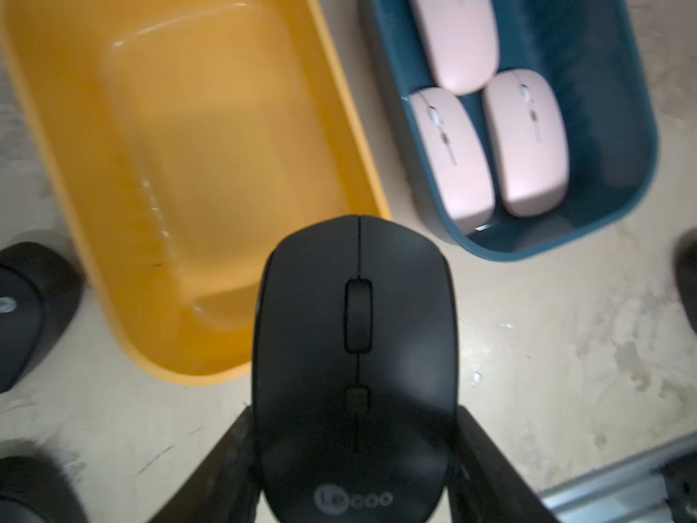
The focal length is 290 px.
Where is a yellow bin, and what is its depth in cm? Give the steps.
Location: (65, 135)
Edges: (62, 207), (354, 106)
Size in pixels = sqrt((354 - 62)**2 + (207 - 106)**2) = 309 px
Actual size ~ 15.8 cm
Distance from the camera = focal length * actual size / size in pixels = 290 * 15.8 / 309 = 14.8 cm
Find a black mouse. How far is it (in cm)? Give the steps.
Location: (354, 316)
Edges: (253, 369), (457, 369)
Size in pixels = 457 - 253 = 204 px
Actual size ~ 5.2 cm
Distance from the camera = focal length * actual size / size in pixels = 290 * 5.2 / 204 = 7.4 cm
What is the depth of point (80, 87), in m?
0.18
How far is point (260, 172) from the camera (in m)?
0.22
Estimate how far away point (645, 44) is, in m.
0.26
